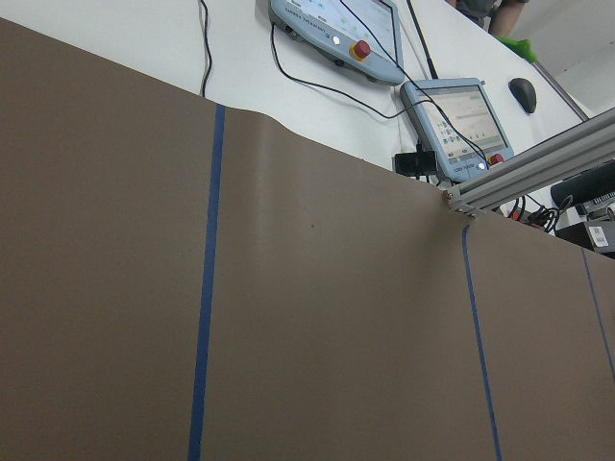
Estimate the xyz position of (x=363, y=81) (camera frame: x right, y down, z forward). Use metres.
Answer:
(0.104, -0.284, 0.835)

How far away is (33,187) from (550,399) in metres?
0.714

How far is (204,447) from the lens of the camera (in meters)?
0.357

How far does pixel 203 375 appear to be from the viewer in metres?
0.375

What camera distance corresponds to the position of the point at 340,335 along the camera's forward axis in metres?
0.473

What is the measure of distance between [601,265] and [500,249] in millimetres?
379

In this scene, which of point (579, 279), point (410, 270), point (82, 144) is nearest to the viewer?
point (82, 144)

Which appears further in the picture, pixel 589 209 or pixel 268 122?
pixel 589 209

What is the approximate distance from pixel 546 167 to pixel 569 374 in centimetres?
36.8

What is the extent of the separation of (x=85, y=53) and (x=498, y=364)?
0.618 m

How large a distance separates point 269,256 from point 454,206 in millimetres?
336

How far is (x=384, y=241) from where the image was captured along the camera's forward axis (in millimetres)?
563

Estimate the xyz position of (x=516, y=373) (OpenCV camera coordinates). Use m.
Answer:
(0.297, 0.199, 0.635)

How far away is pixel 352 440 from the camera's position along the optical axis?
440 mm

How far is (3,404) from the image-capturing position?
292 mm

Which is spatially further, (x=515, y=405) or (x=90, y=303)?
(x=515, y=405)

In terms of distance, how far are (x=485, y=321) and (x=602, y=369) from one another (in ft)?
1.106

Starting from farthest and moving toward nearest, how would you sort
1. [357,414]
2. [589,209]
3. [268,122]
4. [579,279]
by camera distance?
[589,209]
[579,279]
[268,122]
[357,414]

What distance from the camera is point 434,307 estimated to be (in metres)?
0.577

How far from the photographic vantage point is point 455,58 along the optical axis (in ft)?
3.567

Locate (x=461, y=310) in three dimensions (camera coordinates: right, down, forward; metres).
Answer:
(0.209, 0.106, 0.609)

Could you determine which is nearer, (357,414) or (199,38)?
(357,414)

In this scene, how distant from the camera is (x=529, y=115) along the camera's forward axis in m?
1.244
